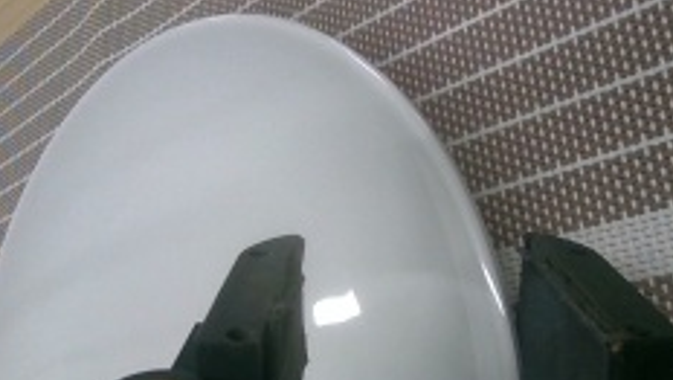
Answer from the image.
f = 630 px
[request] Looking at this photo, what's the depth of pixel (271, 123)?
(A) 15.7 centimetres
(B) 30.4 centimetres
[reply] A
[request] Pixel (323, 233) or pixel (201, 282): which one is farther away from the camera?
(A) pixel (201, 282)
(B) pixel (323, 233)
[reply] A
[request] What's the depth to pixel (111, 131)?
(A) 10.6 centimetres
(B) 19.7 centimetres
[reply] B
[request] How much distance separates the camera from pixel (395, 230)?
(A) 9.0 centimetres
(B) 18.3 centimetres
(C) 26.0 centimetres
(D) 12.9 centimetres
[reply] D
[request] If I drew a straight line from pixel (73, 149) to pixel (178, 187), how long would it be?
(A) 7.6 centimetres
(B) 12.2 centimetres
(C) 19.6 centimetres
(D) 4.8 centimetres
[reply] D
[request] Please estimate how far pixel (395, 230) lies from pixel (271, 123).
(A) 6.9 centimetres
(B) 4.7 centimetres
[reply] B
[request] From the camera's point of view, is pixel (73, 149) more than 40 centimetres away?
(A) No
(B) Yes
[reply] A
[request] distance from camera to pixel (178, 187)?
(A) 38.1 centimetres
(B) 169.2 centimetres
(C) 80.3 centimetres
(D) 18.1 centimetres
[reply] D
